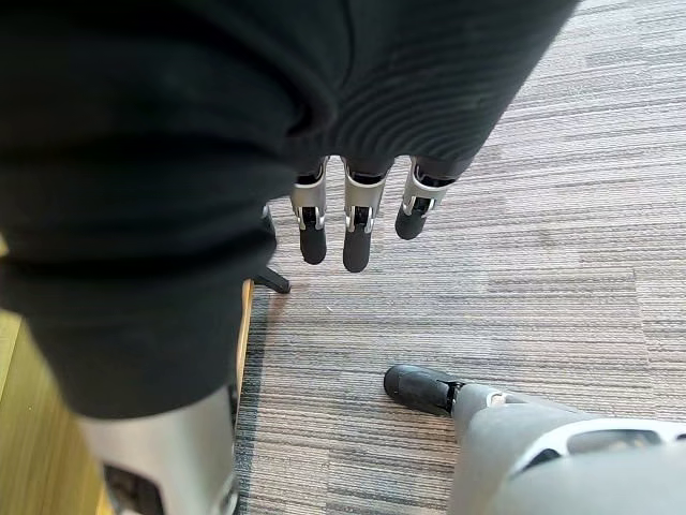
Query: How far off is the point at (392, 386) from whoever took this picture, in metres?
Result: 0.496
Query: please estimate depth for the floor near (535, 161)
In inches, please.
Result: 21.3
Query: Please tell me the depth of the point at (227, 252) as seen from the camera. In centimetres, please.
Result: 5.2
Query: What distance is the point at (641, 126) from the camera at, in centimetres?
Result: 50.4
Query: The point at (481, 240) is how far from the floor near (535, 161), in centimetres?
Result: 16.4
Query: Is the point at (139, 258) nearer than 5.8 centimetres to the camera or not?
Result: yes
